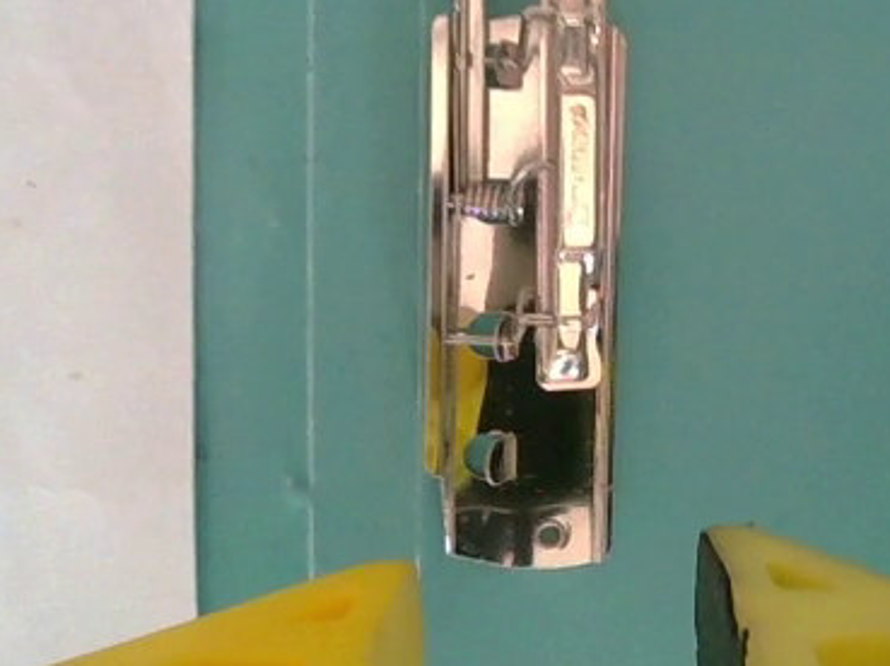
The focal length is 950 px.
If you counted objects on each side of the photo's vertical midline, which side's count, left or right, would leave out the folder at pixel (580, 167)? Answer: left
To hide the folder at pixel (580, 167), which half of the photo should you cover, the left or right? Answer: right
